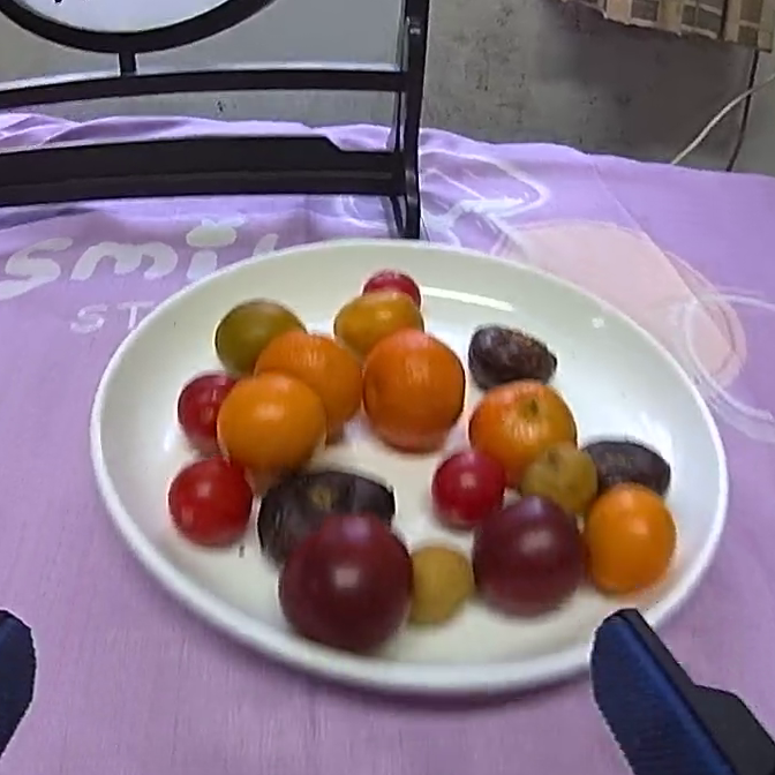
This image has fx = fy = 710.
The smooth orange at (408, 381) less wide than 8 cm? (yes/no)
yes
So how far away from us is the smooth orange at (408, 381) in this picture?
27 cm
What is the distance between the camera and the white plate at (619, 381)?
32 cm
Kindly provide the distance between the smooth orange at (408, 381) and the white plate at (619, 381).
12 cm
